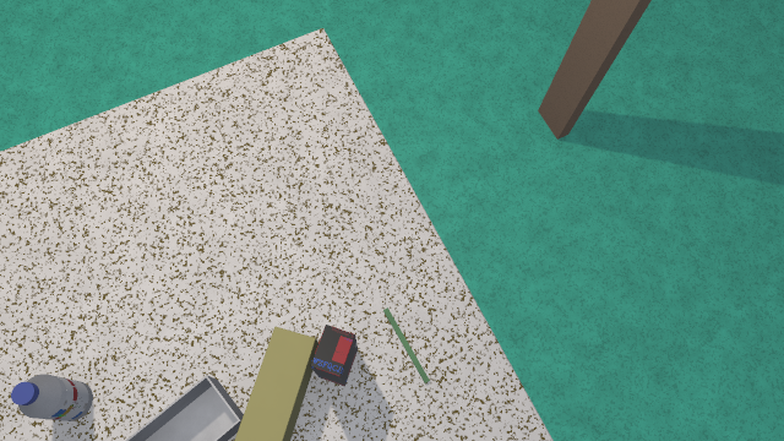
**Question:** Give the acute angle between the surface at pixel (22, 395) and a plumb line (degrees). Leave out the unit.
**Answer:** 89

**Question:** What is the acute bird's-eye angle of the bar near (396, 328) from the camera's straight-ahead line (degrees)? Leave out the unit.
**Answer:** 34

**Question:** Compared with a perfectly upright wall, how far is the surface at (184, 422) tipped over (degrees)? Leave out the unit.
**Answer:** 90

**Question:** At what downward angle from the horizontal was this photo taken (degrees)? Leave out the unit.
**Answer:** 69

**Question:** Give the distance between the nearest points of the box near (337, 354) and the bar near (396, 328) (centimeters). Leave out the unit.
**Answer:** 6.8

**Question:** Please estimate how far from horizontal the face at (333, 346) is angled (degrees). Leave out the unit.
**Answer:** 0

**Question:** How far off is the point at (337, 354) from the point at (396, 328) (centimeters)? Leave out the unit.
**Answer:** 17.4

